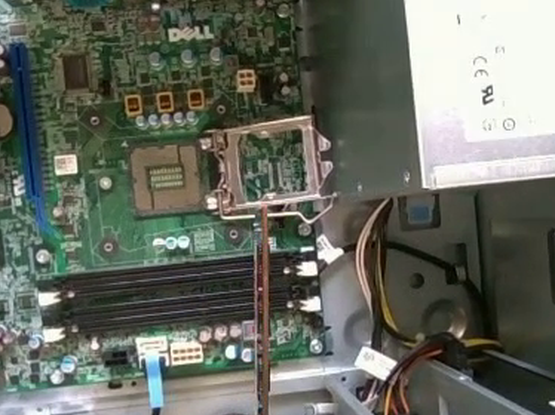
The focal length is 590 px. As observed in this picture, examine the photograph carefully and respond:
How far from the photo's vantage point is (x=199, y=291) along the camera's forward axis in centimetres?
34.5

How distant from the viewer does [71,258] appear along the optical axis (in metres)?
0.34

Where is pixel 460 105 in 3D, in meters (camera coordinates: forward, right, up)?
(0.227, 0.067, 0.037)

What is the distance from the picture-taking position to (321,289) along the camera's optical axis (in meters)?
0.37

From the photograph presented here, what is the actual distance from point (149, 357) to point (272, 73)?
0.602 ft

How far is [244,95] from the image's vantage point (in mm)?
358

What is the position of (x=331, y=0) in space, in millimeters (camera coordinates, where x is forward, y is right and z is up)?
(320, 27, 108)

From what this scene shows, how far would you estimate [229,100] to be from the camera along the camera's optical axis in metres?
0.36

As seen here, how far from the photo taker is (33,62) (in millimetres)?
340

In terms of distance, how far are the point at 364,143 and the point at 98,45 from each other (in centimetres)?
17.1

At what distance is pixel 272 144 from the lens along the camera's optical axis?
0.36m

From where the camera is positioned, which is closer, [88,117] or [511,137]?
[511,137]

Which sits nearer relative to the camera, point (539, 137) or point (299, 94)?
point (539, 137)

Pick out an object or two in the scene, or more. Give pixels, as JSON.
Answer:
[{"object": "ram", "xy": [260, 323]}]

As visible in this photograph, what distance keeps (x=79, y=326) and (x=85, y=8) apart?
0.19 metres

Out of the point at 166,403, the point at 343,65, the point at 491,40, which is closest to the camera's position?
the point at 491,40

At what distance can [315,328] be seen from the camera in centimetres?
36.0

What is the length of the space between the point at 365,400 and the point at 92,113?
24.0 centimetres
